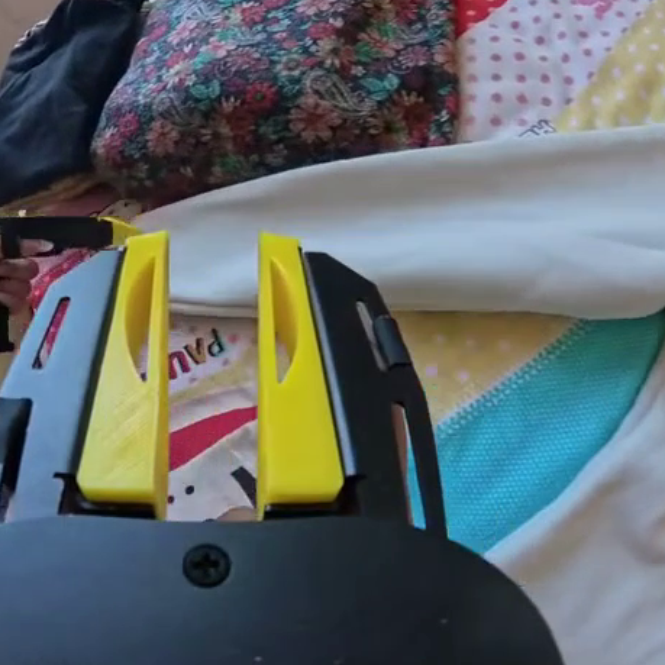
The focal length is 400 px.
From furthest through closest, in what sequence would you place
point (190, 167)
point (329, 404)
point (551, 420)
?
point (190, 167) > point (551, 420) > point (329, 404)

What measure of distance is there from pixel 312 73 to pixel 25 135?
411 mm

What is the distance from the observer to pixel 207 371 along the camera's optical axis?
1.154ft

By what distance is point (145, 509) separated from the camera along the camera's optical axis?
2.37 inches

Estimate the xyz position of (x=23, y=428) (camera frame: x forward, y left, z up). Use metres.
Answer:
(0.061, 0.056, -0.021)

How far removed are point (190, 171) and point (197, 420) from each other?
247mm

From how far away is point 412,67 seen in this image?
0.316 meters

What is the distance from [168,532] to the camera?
0.051 meters

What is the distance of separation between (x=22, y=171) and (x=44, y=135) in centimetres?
6.1

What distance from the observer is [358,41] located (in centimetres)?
32.1

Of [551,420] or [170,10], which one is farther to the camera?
[170,10]

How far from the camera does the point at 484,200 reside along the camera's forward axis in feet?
1.009

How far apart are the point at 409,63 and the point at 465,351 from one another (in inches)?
9.82

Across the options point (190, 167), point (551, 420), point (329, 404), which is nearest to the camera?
point (329, 404)

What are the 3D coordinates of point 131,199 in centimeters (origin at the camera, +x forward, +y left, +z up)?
(42.8, 24.0, 15.9)

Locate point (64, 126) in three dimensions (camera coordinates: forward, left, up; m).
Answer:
(0.370, 0.316, 0.246)

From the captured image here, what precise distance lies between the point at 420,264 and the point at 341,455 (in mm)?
233

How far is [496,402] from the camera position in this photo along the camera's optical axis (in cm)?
28.3

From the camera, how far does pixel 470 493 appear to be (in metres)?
0.274

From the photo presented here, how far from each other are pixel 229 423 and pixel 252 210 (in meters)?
0.189

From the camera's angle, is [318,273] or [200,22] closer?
[318,273]

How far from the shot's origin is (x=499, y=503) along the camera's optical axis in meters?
0.265

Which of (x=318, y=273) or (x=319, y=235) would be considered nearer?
(x=318, y=273)
